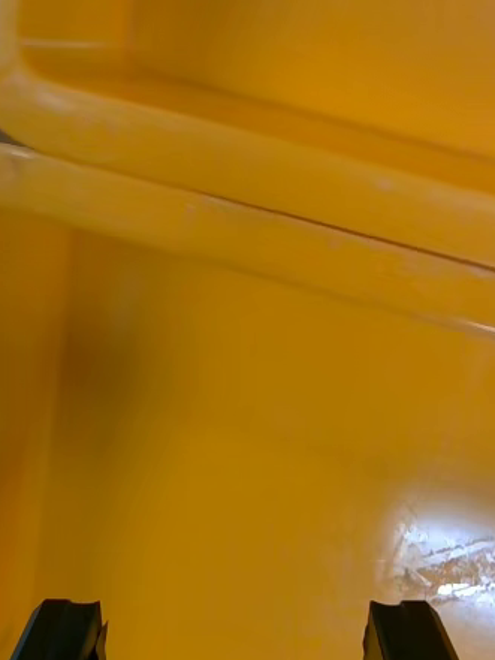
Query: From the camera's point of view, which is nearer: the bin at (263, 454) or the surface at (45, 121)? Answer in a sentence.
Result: In the depth comparison of the bin at (263, 454) and the surface at (45, 121), the closer one is the surface at (45, 121).
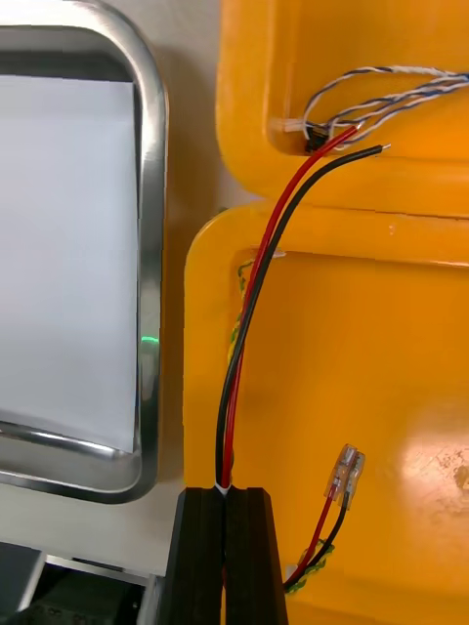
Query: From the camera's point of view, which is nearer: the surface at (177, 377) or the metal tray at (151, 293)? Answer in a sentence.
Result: In the depth comparison of the surface at (177, 377) and the metal tray at (151, 293), the closer one is the metal tray at (151, 293).
